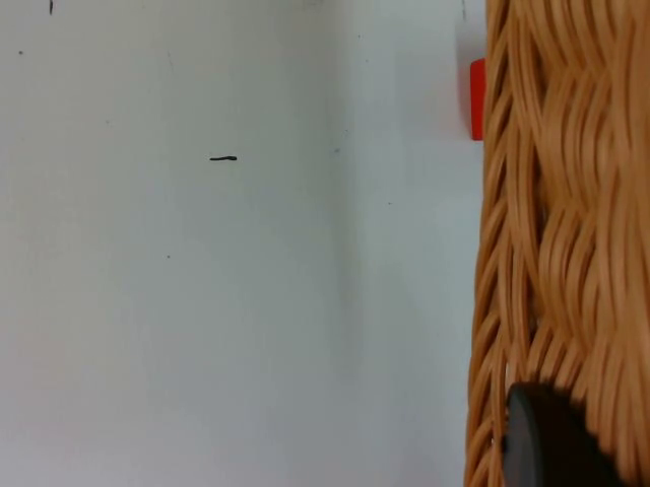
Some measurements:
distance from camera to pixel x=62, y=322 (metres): 0.281
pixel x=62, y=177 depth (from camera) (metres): 0.277
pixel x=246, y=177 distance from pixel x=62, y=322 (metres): 0.111
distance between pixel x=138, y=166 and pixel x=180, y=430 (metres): 0.131
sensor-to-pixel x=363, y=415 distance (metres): 0.367
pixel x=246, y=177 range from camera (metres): 0.321
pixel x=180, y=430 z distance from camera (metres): 0.312
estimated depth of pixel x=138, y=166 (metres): 0.294
